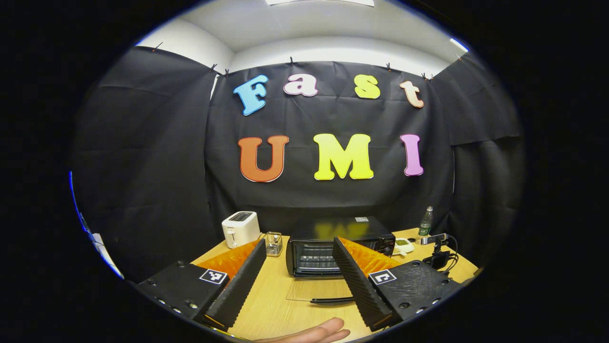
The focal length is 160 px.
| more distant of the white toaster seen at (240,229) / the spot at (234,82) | the spot at (234,82) |
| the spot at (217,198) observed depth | 83.1 cm |
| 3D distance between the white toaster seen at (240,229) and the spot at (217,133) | 65.8 cm |
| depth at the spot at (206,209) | 76.9 cm |
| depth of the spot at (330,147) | 79.6 cm |
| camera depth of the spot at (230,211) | 83.0 cm |
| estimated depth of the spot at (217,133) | 80.5 cm |
